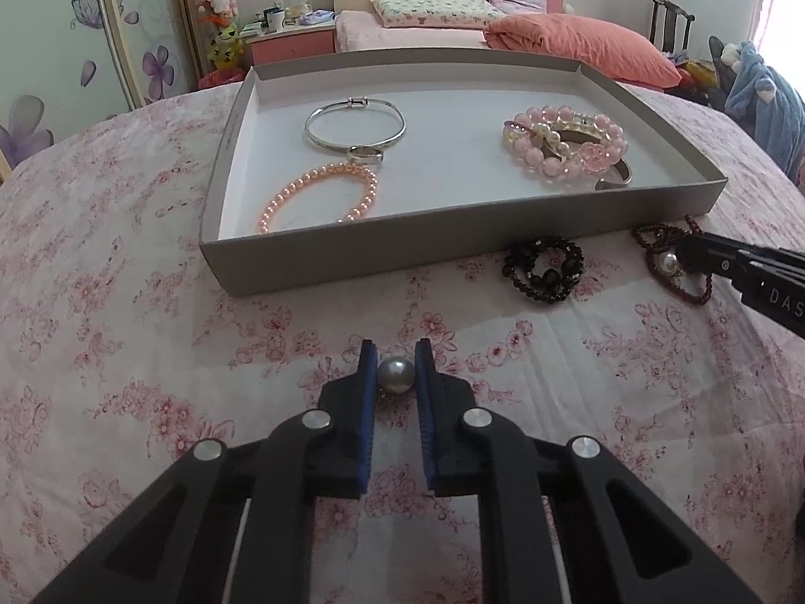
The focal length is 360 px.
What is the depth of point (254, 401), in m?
0.116
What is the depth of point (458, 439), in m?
0.074
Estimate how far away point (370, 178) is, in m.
0.188
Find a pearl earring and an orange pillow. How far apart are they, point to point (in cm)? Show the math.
Pearl earring: at (395, 375), depth ≈ 11.5 cm
Orange pillow: at (581, 46), depth ≈ 90.3 cm
Offset across the image ≈ 98.9 cm
Depth offset = 90.3 - 11.5 = 78.8 cm
Straight-line distance = √(offset across the image² + depth offset²) = √(98.9² + 78.8²) = 126.5 cm
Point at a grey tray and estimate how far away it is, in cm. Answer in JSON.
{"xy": [339, 257], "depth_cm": 13.7}
